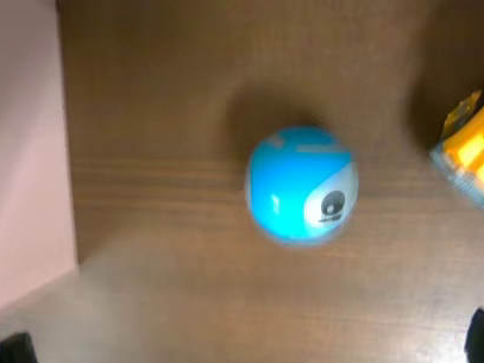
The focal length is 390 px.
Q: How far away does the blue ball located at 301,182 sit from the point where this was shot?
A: Maybe 7.1 inches.
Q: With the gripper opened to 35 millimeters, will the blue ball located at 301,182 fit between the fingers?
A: no
